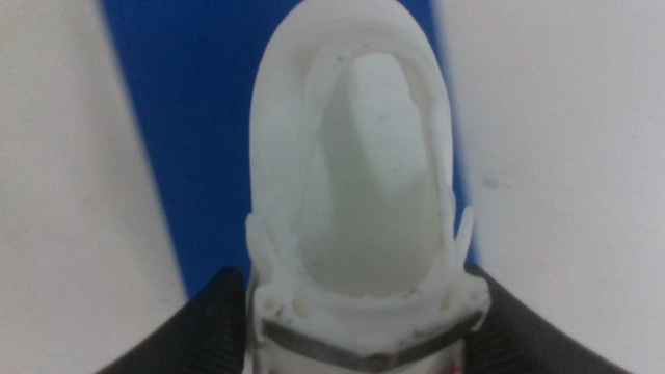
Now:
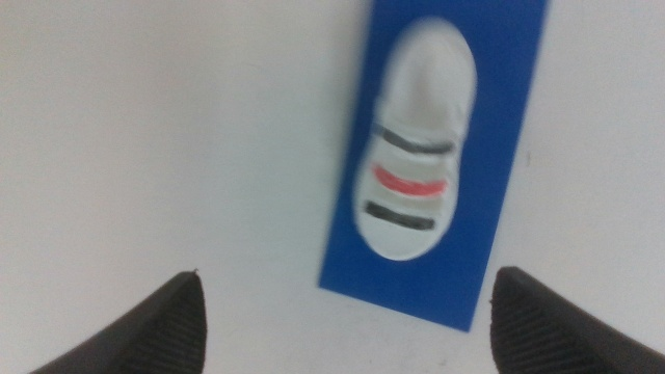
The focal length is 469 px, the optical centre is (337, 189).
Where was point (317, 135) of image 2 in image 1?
[124, 286]
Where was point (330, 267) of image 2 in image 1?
out of view
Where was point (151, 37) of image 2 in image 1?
out of view
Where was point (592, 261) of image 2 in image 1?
[643, 302]
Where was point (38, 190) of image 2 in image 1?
out of view
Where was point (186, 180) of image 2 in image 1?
out of view
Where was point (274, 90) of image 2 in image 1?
[12, 243]
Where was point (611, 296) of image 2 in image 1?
out of view
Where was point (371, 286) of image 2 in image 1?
out of view
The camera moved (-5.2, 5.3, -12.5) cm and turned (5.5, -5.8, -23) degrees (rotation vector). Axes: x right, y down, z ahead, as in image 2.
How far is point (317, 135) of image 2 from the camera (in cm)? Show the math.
In image 1: (124, 286)
Lens distortion: small
Without the rotation = (124, 286) rotated by (-5.5, 5.8, 23) degrees = (146, 247)
Parallax in x = 146 - 317 = -171 px
Pixels from centre = 146 - 337 = -191 px
Depth = (focal length * move right - pixels from centre * move ahead) / parallax = (469 * (-5.2) - (-191) * (-12.5)) / (-171) = (-2438.8 - 2387.5) / (-171) = -4826.3 / (-171) = 28.2 cm
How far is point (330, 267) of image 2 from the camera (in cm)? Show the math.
In image 1: out of view, so can't triangulate
Depth by eye ~ 29.4 cm
